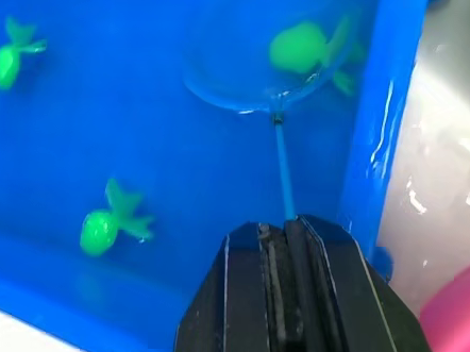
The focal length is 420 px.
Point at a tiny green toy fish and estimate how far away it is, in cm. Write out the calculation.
Position in the image: (102, 224)
Edge pixels: (103, 252), (140, 194)
Span in pixels = sqrt((140 - 103)^2 + (252 - 194)^2) = 69 px
Physical span: about 3.2 cm
Distance from the camera = focal length * physical span / span in pixels = 420 * 3.2 / 69 = 19.5 cm
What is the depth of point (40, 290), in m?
0.17
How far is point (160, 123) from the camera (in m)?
0.19
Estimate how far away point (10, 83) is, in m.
0.22
